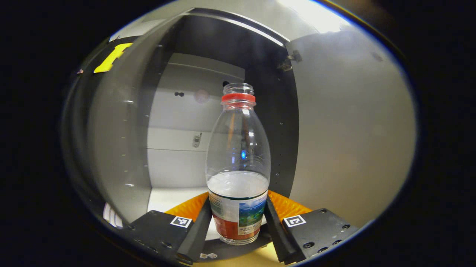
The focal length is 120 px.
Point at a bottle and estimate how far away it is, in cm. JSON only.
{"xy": [238, 157], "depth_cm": 9.2}
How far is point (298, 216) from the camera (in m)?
0.063
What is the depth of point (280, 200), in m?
0.103
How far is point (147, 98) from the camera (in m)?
0.239
